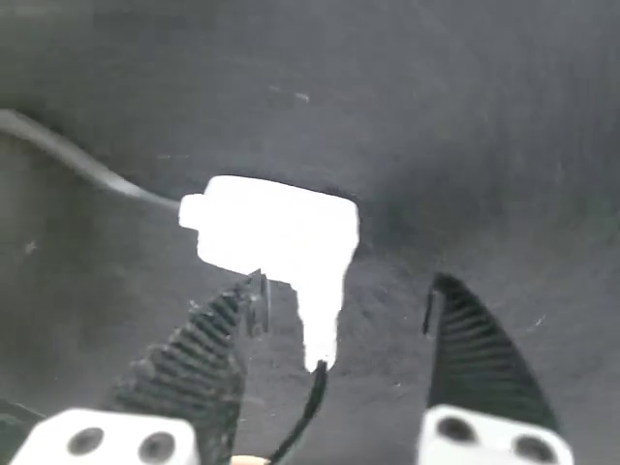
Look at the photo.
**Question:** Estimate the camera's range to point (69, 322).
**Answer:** Approximately 20.5 centimeters

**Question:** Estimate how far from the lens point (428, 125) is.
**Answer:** Approximately 13.6 centimeters

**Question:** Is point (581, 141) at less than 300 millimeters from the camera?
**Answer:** Yes

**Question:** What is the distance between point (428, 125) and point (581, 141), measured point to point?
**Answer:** Approximately 4.7 centimeters

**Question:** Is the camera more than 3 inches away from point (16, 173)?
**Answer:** Yes

